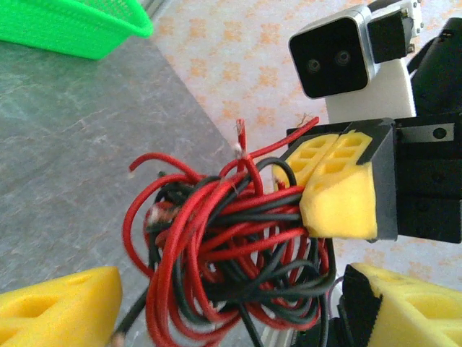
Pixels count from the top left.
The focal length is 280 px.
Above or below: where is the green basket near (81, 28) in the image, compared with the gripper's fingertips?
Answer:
above
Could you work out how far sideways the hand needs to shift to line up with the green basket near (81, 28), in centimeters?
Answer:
left 19.1 cm
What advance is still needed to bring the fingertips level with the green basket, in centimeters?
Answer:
32.8 cm
